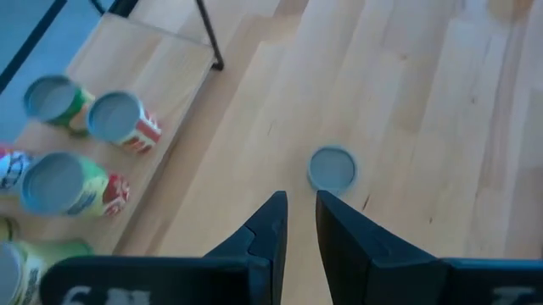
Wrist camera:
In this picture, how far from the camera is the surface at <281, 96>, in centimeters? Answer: Close to 43.1 centimeters.
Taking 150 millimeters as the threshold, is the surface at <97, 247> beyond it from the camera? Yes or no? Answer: Yes.
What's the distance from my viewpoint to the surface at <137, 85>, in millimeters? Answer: I'd estimate 393 millimeters.
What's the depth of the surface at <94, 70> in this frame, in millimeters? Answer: The depth is 402 millimeters.
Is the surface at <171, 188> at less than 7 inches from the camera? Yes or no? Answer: No.
